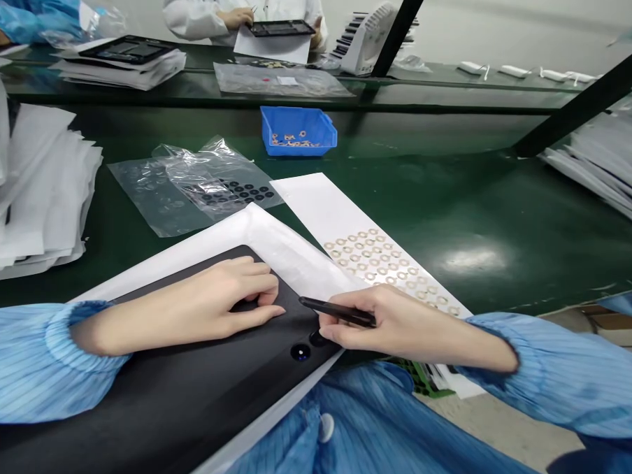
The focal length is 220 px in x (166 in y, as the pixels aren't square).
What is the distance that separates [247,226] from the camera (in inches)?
9.33

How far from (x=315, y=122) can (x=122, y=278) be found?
0.48 meters

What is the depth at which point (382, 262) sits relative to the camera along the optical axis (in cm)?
28.9

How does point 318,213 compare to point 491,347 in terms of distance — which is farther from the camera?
point 318,213

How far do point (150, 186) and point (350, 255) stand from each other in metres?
0.30

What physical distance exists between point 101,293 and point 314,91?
2.890 feet

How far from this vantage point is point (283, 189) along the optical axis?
33.4 centimetres

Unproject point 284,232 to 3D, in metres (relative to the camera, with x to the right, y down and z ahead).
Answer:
(-0.036, -0.007, 0.239)

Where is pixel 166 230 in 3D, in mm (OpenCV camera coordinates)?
(-181, -11, 238)

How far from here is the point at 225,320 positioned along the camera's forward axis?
142mm

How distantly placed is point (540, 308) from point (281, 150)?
0.47 m

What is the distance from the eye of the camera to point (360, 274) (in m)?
0.27

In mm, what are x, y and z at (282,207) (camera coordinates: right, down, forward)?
(-51, -56, 311)

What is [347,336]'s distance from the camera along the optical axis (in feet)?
0.52

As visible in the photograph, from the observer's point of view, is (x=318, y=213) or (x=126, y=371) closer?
(x=126, y=371)

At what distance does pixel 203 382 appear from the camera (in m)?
0.14

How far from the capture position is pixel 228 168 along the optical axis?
33.9cm

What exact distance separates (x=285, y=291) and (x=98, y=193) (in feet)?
1.00

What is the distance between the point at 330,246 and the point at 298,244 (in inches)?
2.44

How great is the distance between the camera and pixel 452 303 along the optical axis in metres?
0.27
